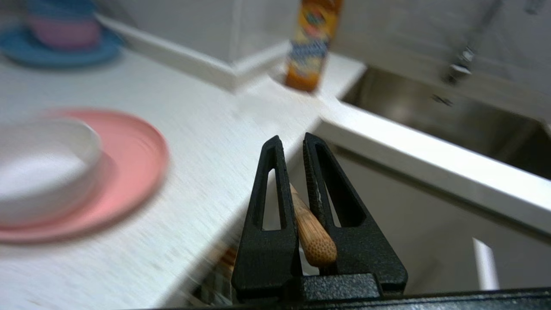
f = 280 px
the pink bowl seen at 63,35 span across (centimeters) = 4.8
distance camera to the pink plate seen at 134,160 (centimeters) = 32.0
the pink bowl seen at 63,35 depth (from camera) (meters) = 0.480
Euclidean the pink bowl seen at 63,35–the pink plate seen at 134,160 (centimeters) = 33.4
